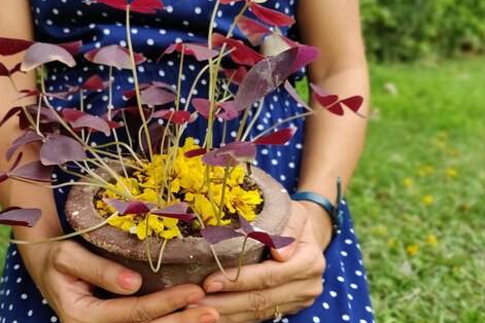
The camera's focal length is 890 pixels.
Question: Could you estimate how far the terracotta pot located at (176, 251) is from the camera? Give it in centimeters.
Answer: 76.5 cm.

